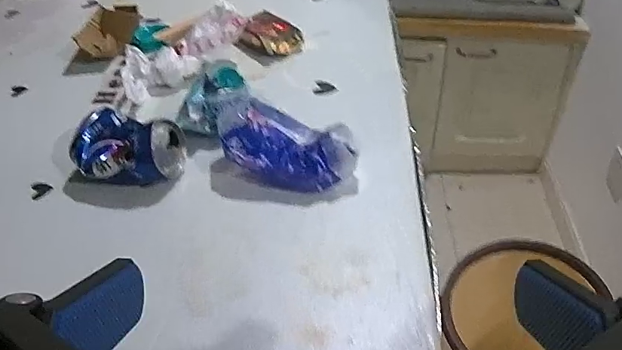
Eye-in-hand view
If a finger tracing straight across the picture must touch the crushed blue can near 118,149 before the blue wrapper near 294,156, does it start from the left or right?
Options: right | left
left
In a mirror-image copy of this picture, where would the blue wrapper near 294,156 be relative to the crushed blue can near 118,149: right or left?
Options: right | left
left
